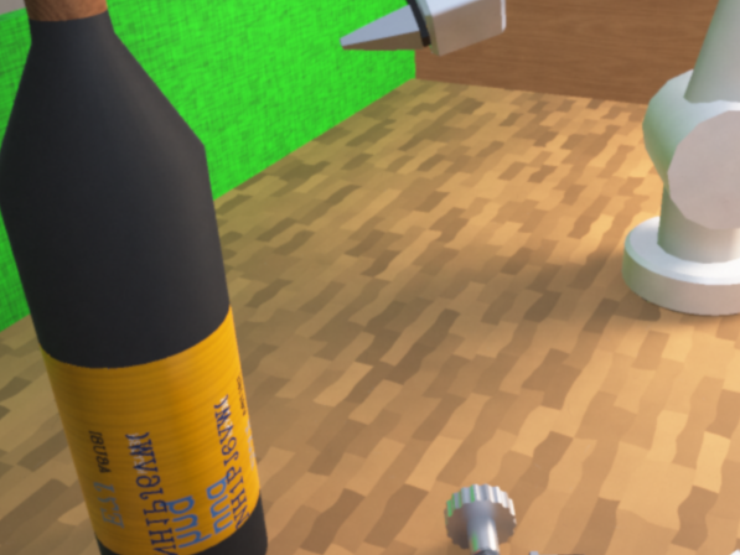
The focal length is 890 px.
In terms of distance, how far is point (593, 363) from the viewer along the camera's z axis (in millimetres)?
635

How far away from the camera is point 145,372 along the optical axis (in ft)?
1.286

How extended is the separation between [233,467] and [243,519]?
0.035 metres

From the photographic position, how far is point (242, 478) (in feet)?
1.490

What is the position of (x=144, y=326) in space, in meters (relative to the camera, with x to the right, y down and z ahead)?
(-0.095, 0.021, 0.382)

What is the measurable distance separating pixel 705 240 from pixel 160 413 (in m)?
0.451

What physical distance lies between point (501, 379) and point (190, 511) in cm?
26.5

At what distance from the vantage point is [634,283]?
709 mm

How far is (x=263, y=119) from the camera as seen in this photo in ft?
3.209

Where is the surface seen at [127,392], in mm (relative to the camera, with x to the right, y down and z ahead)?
(-106, 50, 395)

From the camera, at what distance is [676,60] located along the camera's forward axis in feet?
8.166

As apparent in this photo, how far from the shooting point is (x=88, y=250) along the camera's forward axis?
0.361 meters

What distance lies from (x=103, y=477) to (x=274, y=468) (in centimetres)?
15.2

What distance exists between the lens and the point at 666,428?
56.7 centimetres
